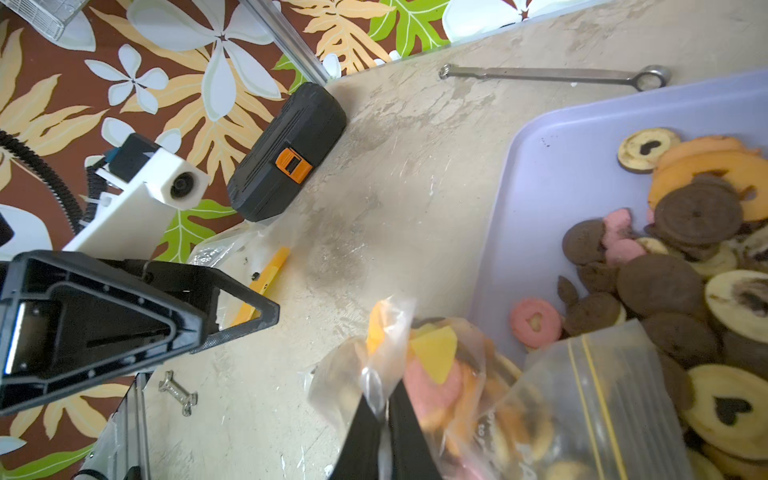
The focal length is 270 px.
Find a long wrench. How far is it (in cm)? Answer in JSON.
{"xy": [552, 74], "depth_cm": 25.8}
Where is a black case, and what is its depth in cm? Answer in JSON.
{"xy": [287, 154], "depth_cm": 43.3}
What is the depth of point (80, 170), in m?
0.44
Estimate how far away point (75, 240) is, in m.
0.15
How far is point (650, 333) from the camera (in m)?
0.13
